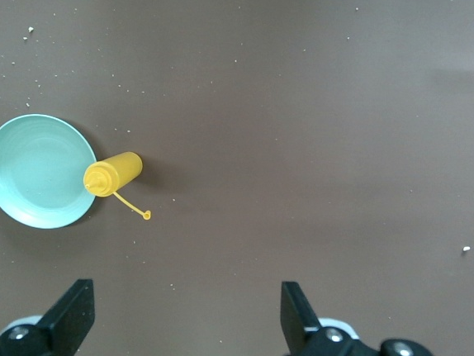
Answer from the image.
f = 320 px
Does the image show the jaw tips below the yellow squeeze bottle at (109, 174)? Yes.
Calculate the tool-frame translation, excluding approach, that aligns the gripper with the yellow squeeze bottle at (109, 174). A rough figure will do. Left by 12 cm / up by 3 cm.
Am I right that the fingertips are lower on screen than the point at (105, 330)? No.
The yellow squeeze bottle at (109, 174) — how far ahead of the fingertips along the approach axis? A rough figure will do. 25 cm.
